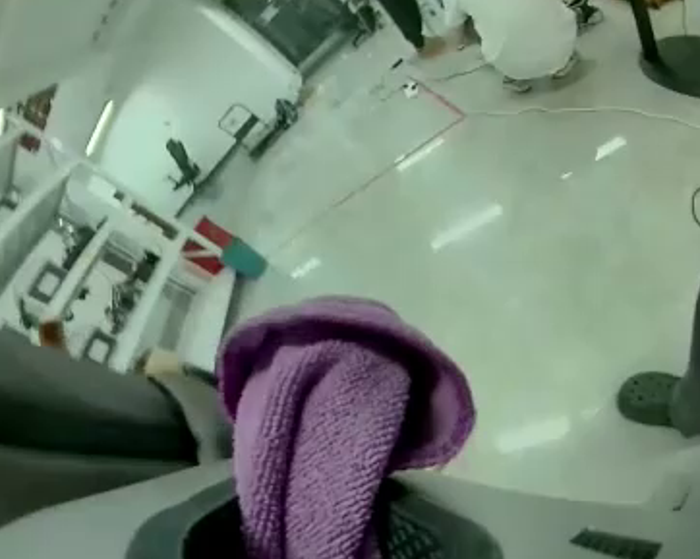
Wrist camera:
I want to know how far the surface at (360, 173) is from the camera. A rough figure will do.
Roughly 199 centimeters.
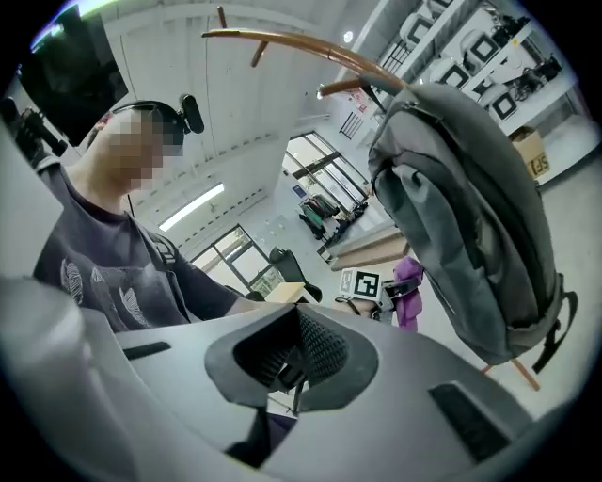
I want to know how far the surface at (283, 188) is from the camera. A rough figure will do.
Roughly 462 centimeters.
